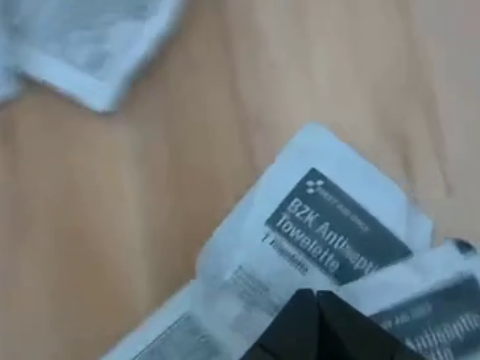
The dark label near (322, 223): how wide? Give it in centimeters.
about 2.0 cm
How long is the dark label near (322, 223)? Give it in centimeters.
about 3.1 cm
Give me the range from the camera to the dark label near (322, 223). Give it in centimeters.
about 11.8 cm
